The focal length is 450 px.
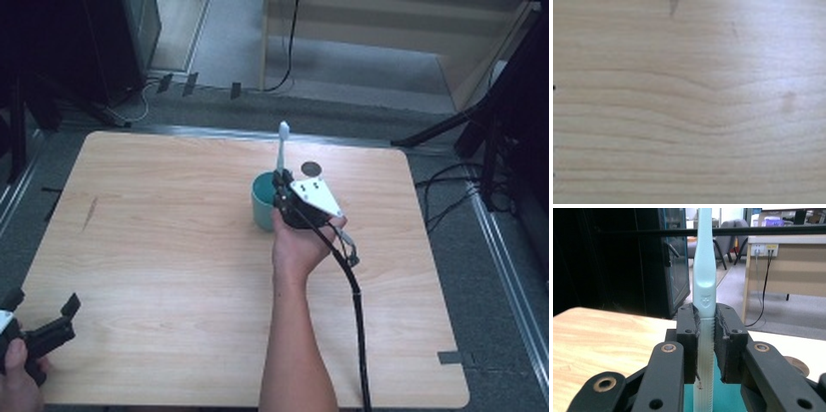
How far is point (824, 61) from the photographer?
23.0cm

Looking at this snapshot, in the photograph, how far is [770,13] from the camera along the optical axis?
0.878ft

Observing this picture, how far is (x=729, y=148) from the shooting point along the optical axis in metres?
0.18

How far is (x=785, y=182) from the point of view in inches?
6.60

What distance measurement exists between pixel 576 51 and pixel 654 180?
0.09 metres

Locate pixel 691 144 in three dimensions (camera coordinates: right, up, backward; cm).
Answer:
(0.1, -1.6, -18.1)

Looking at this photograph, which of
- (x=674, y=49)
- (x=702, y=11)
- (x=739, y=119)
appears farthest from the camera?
(x=702, y=11)

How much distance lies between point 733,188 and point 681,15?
0.12m

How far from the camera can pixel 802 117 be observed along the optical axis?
0.20m

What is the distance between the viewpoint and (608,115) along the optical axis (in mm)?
191

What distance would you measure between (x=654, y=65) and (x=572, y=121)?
0.05 metres

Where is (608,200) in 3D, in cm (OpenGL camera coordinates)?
(-2.7, -3.3, -15.9)

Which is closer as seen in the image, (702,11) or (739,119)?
(739,119)

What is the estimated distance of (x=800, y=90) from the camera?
0.21 m

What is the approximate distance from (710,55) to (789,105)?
0.165 feet

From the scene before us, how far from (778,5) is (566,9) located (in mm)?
127

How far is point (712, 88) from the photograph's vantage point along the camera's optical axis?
208 millimetres

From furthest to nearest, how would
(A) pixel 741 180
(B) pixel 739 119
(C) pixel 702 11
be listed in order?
(C) pixel 702 11 > (B) pixel 739 119 > (A) pixel 741 180

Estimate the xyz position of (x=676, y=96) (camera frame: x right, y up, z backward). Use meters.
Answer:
(-0.005, 0.003, -0.203)

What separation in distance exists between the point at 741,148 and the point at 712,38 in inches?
3.22

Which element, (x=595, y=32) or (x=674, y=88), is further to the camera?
(x=595, y=32)

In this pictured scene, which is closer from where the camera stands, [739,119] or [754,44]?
[739,119]

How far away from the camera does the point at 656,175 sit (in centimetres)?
16.8
